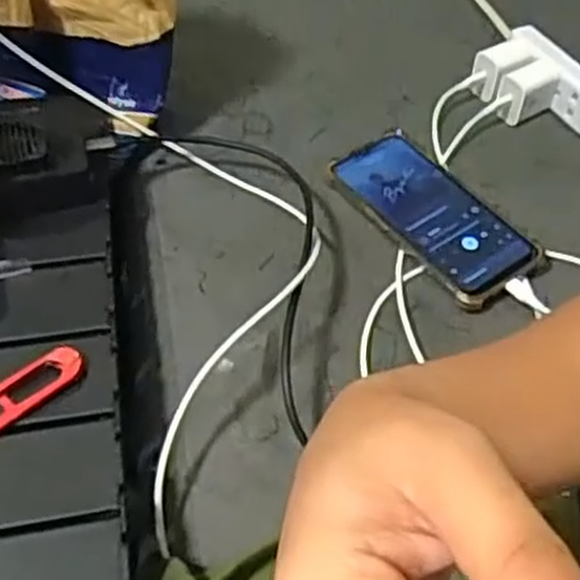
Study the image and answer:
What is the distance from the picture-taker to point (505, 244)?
59.8 centimetres

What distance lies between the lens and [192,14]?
0.771m

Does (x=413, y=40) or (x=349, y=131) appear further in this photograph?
(x=413, y=40)

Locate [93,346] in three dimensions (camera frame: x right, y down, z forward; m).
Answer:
(-0.115, 0.033, 0.504)

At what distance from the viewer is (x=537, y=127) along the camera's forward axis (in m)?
0.707

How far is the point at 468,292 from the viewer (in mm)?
568

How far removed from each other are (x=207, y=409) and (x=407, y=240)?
0.630 feet

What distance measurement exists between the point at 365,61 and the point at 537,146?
0.177 metres

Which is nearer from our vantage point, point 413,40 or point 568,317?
point 568,317

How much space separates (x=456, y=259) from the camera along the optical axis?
1.934 feet

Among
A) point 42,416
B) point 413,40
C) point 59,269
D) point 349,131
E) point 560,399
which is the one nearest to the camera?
point 560,399

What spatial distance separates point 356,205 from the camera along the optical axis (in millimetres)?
627

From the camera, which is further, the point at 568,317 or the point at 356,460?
the point at 568,317

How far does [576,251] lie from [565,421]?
1.215 feet

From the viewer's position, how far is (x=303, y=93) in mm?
705

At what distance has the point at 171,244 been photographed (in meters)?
0.610

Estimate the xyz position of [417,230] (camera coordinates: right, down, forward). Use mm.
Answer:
(94, -44, 607)

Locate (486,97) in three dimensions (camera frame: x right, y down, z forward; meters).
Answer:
(0.172, -0.169, 0.719)

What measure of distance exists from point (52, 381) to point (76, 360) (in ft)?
0.056

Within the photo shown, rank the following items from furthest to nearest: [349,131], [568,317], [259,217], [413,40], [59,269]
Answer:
1. [413,40]
2. [349,131]
3. [259,217]
4. [59,269]
5. [568,317]

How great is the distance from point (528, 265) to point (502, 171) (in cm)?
10.9

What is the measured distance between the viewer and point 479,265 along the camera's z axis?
1.925 ft

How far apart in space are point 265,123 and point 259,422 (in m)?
0.276
